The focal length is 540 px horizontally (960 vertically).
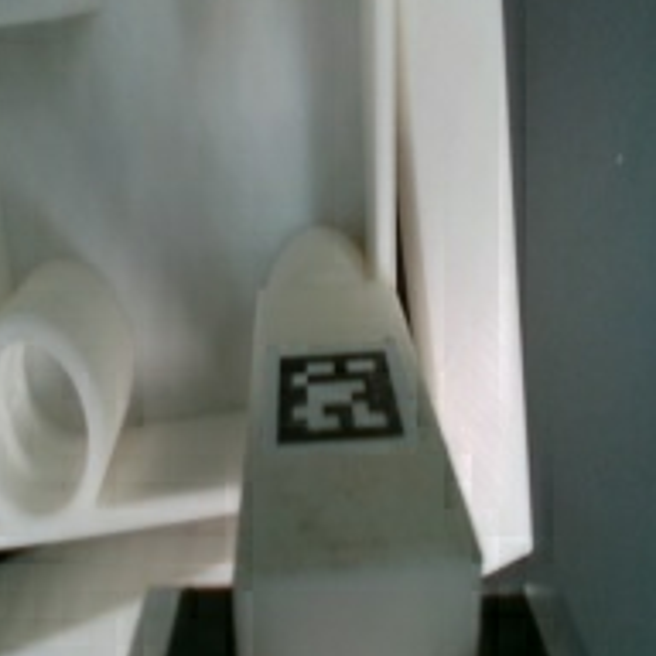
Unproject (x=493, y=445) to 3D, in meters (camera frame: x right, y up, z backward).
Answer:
(0.040, -0.016, -0.133)

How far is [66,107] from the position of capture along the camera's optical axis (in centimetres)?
13.8

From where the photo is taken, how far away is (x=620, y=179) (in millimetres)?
153

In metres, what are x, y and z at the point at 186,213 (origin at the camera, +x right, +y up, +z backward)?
(-0.038, 0.017, -0.145)

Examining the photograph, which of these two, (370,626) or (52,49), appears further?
(52,49)

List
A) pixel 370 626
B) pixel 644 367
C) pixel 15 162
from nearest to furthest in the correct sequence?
1. pixel 370 626
2. pixel 15 162
3. pixel 644 367

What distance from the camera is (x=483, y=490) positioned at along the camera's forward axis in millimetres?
135

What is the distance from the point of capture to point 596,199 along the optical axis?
15.4 centimetres

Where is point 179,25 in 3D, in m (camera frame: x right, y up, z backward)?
(-0.038, 0.043, -0.137)

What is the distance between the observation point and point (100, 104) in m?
0.138

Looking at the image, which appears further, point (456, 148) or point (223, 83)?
point (223, 83)

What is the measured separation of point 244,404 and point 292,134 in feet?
0.150

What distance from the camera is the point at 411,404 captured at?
89 mm

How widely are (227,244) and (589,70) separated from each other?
10.1 cm

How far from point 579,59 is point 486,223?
4.8cm

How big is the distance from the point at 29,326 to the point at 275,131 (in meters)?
0.066

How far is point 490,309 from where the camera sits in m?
0.126

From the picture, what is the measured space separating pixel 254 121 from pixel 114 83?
0.036 metres

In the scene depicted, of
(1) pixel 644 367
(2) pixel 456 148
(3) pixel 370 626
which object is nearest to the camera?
(3) pixel 370 626

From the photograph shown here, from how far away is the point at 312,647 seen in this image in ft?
0.228

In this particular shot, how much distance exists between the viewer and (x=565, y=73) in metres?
0.147

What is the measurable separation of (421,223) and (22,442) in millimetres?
104

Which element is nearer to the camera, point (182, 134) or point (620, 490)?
point (182, 134)
